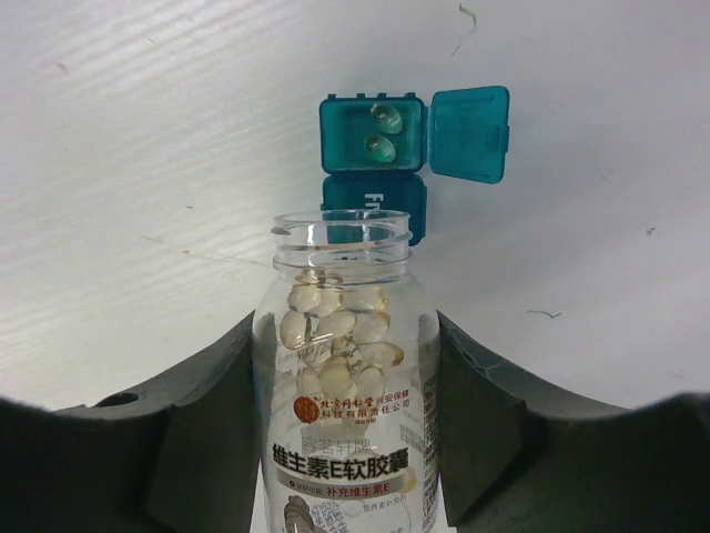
Tell me if the point at (205, 388) is beyond 200mm from the camera. Return a boolean.
False
Work out how far the open container located at (372, 133) is from the camera's viewpoint. In mm, please.
161mm.
Which is farther away in this picture, the point at (173, 72) or the point at (608, 243)?
The point at (608, 243).
Is it the case that the point at (688, 106) is closer to the camera than the point at (162, 481)? Return a boolean.
False
How far back from the lens is the point at (497, 347) in mm?
214mm.
